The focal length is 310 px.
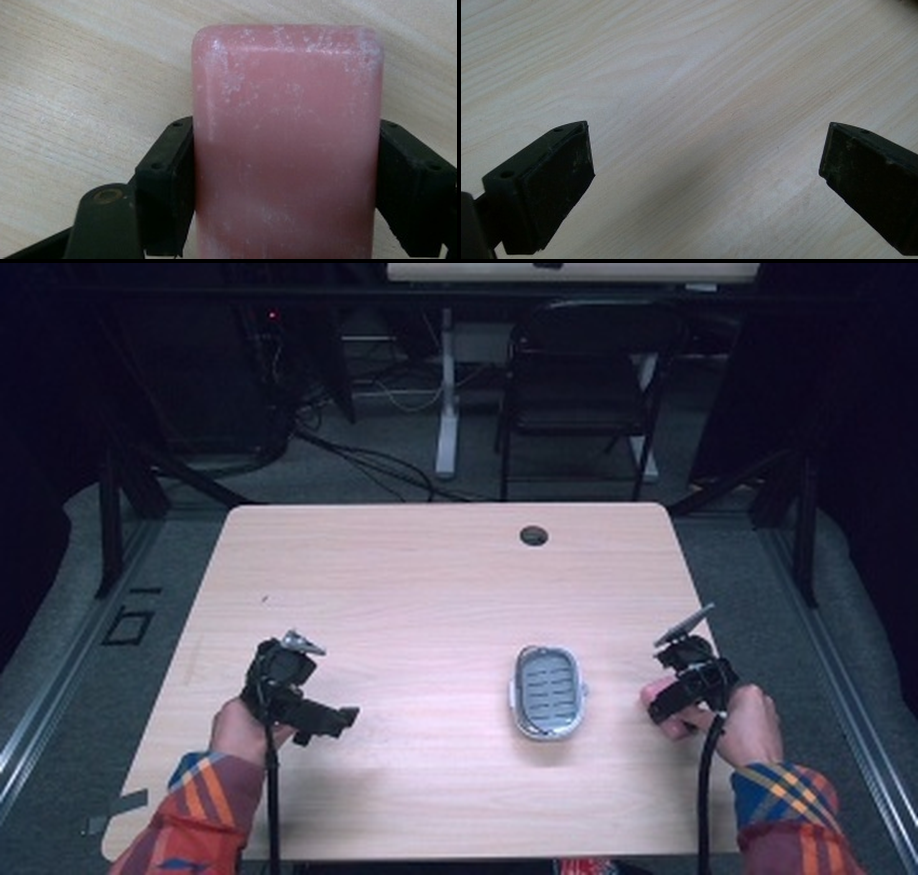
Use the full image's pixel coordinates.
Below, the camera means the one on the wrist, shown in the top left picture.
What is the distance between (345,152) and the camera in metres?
0.07

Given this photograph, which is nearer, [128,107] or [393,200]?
[393,200]

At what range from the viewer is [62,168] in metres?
0.12

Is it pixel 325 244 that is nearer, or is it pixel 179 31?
pixel 325 244

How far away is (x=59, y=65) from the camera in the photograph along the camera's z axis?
114mm

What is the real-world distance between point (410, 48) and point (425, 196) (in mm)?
60

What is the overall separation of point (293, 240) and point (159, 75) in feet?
0.24

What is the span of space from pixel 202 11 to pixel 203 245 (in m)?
0.08

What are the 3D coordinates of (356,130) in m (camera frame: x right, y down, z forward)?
(0.030, 0.000, 0.070)

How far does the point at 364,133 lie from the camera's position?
7.1 centimetres

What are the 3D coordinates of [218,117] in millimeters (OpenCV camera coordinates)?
(-2, -3, 73)

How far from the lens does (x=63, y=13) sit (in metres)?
0.11

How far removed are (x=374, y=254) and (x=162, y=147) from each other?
0.304 feet

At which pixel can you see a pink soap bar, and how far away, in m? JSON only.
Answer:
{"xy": [287, 155], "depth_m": 0.072}

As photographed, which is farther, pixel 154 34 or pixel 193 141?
pixel 154 34

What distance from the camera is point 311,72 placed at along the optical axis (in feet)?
0.22

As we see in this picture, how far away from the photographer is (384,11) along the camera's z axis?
0.331 ft

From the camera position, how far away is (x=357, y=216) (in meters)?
0.07
